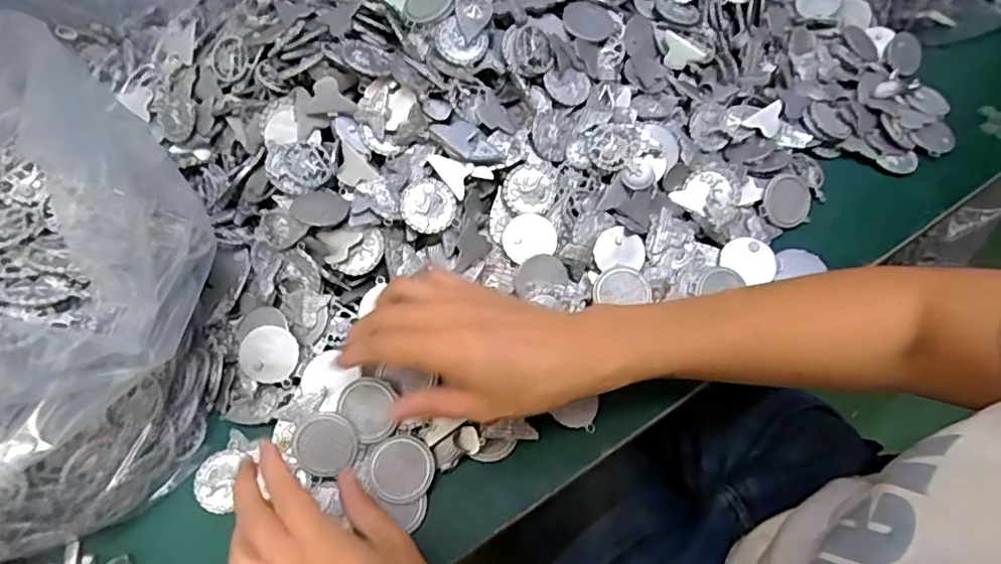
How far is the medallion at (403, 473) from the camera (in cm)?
36.9
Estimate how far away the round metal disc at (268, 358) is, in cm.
38.9
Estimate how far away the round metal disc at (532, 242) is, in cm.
41.8
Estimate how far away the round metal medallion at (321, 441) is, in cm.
37.1
